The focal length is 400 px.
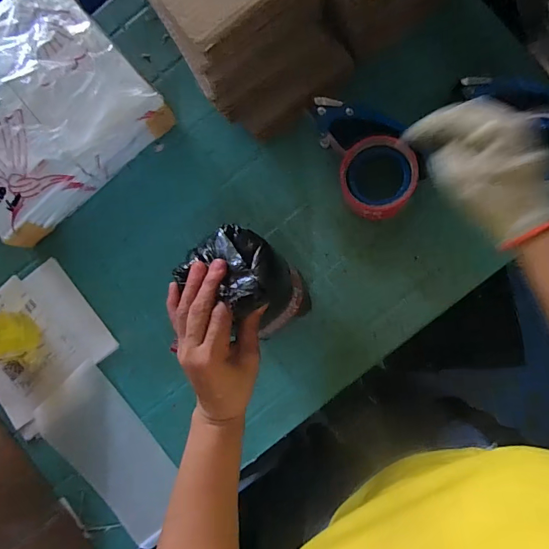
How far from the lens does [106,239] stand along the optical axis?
1.768ft

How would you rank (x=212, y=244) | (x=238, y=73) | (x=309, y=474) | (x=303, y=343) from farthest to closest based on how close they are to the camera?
1. (x=309, y=474)
2. (x=303, y=343)
3. (x=238, y=73)
4. (x=212, y=244)

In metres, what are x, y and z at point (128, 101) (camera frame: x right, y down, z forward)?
(-0.178, -0.212, 0.499)

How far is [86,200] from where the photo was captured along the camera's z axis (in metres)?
0.533

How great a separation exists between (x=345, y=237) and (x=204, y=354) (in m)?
0.270

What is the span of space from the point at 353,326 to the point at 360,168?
194mm

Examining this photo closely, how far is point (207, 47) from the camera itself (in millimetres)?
433

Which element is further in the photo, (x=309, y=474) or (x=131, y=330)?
(x=309, y=474)

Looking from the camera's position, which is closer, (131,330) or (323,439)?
(131,330)

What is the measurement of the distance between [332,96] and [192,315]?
32.6 cm

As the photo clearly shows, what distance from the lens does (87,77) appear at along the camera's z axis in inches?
18.80

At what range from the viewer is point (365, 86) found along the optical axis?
0.485 m

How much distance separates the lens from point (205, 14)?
45.2 cm

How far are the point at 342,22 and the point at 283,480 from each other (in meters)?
1.065

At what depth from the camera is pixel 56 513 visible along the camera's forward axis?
19.23 inches

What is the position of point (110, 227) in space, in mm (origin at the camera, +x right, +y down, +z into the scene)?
(-219, -62, 540)

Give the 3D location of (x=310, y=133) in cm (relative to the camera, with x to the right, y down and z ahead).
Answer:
(4.6, -17.6, 50.1)

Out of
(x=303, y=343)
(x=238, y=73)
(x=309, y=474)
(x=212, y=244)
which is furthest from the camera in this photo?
(x=309, y=474)

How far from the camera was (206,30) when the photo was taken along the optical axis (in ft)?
1.411

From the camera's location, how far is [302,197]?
51.9 centimetres

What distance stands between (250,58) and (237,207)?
17.2 centimetres

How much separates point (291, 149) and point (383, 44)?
157 mm

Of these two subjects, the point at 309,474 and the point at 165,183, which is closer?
the point at 165,183
